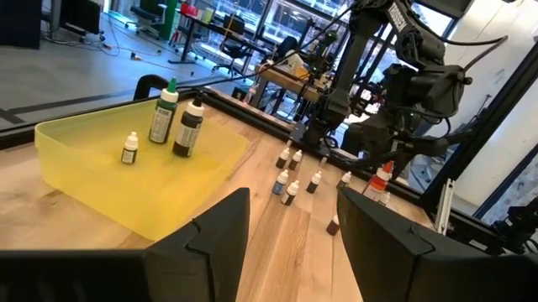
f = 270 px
[request] My fingers vs the yellow tray seen at (100,175): how far apart, left to right in inches? Count right as positive.
[reply] -8
[request] Along the viewing direction, how far away is the yellow tray seen at (100,175) in inches?
[reply] 11
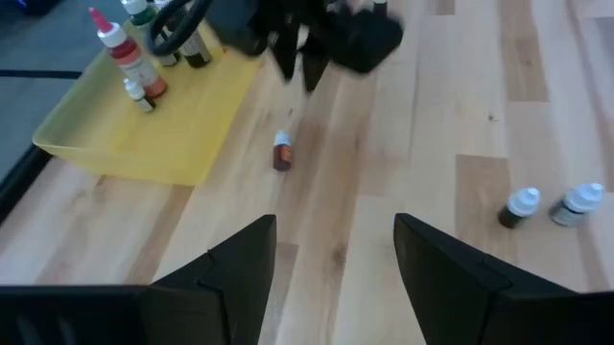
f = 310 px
[request] Along the viewing direction, how far away is the fallen red bottle seen at (281,151) in inches?
[reply] 13
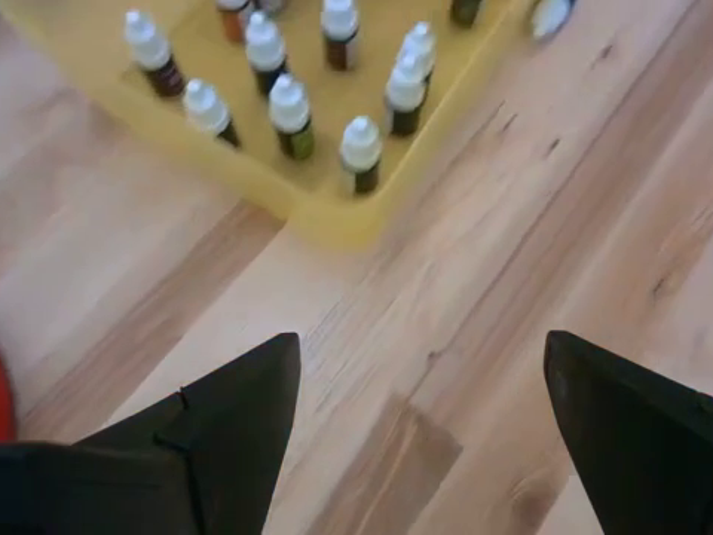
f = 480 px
[request] Along the viewing direction, how far away is the dozen food coloring bottles seen at (288,115) in inches?
[reply] 9
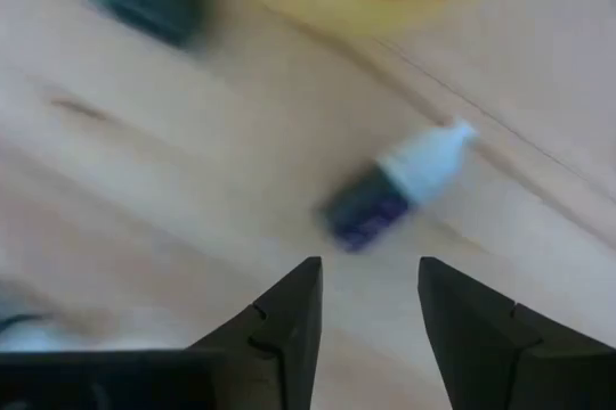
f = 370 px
[request] Along the viewing direction, how far away is the white cap seen at (427,163) in inches?
[reply] 5
